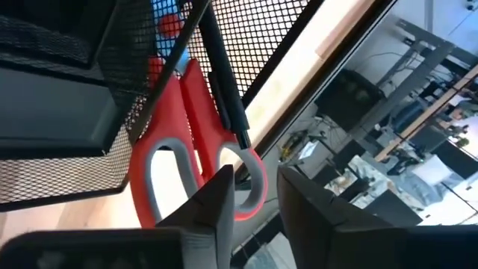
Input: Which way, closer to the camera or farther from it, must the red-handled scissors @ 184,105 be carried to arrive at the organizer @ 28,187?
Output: farther
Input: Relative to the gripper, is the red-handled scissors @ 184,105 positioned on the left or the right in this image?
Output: left
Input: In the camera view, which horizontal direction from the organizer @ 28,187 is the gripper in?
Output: right
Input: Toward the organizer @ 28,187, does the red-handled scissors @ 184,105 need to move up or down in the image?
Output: down
